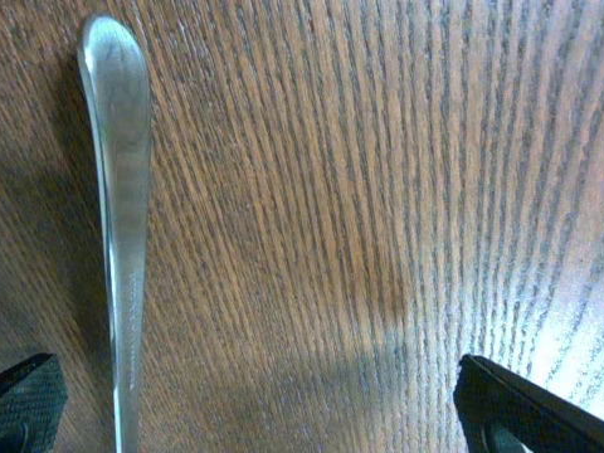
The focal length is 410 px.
how to center the jaws on the thin metal utensil? left or right, up or down, how much
(Unit: centimeters) No need to be exact.

Correction is 3 cm to the left and 7 cm up.

What is the distance between the camera and the thin metal utensil (centimeters)? No need to be exact.

The camera is 7 cm from the thin metal utensil.

